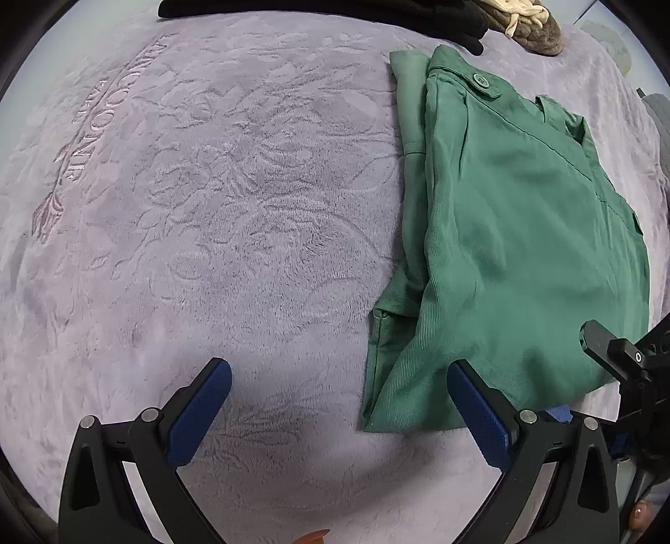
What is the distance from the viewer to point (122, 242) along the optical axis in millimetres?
115

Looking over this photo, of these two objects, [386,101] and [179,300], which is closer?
[179,300]

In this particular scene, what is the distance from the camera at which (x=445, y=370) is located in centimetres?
11.5

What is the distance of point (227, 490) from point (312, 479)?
52mm

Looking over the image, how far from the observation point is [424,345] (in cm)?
10.8

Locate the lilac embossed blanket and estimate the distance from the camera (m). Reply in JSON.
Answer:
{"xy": [235, 218], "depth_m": 0.127}

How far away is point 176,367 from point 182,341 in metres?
0.01

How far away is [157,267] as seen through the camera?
118 millimetres

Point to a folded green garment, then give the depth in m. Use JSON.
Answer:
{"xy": [523, 234], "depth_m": 0.150}

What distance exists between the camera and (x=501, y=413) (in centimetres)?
6.5

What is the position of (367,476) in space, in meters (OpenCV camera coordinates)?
(0.018, 0.110, 0.118)

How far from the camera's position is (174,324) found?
4.61 inches

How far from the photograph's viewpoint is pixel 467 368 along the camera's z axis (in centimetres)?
9.7

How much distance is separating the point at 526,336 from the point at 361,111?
192 millimetres

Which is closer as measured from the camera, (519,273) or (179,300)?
(179,300)

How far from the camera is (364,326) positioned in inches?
5.19

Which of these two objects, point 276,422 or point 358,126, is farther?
point 358,126

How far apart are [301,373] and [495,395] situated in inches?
3.52

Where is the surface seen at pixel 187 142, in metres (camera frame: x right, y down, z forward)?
(-0.095, -0.091, 0.127)
